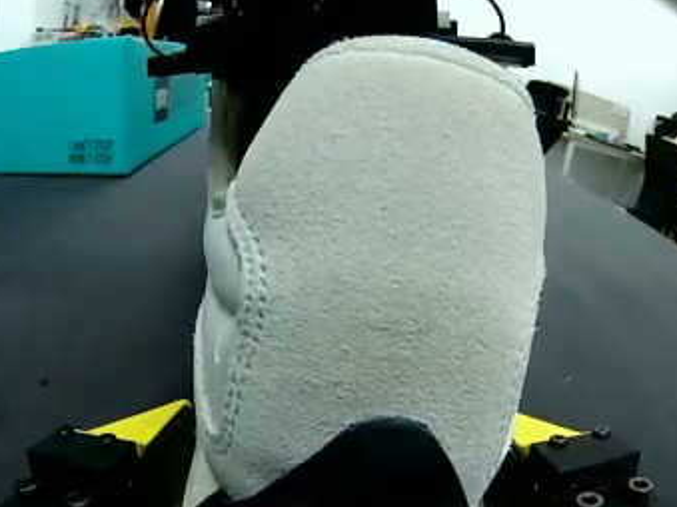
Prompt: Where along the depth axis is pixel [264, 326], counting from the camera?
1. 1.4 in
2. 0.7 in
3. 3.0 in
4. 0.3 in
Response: 3

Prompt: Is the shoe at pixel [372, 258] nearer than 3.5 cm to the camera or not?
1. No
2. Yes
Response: 1

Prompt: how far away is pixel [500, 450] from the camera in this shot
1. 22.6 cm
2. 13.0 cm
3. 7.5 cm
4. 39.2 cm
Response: 3

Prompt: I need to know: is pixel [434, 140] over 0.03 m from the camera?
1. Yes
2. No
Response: 1

